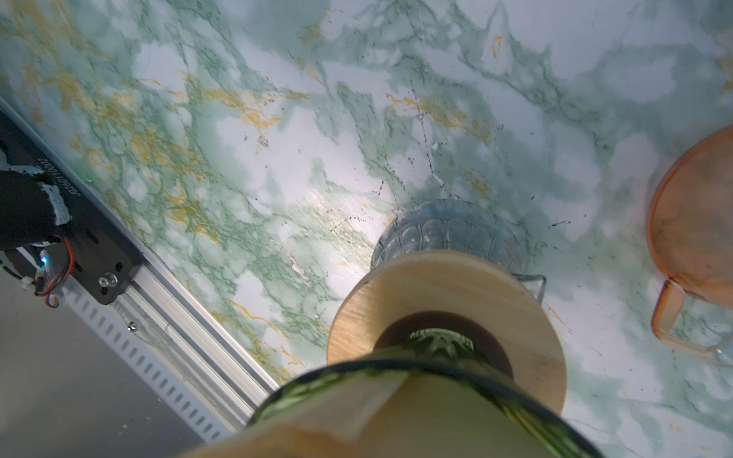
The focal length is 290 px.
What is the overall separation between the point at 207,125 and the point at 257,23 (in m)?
0.084

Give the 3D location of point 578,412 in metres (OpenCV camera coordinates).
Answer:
(0.170, 0.139, 0.205)

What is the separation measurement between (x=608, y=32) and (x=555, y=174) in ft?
0.268

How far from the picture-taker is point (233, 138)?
9.72 inches

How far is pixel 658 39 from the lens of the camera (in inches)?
5.69

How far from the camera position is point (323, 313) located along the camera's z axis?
25.8 centimetres

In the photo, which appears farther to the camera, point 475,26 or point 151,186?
point 151,186

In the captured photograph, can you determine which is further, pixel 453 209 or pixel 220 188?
pixel 220 188

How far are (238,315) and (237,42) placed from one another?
0.712 feet

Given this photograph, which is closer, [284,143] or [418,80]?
[418,80]

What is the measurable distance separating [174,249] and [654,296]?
39.5 centimetres

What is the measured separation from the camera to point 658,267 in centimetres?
15.7

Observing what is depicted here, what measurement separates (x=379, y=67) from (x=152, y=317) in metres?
0.319

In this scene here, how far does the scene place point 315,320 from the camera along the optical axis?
26.2 cm

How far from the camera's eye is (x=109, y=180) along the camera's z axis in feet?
0.973

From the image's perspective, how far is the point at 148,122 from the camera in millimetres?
269

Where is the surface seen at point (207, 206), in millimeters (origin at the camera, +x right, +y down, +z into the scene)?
(-136, -19, 270)

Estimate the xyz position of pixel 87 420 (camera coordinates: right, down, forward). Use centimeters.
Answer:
(-32.6, 21.3, 38.6)

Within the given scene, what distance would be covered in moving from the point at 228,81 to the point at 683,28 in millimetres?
301

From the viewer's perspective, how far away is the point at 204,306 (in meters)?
0.298

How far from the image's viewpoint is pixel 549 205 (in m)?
0.181
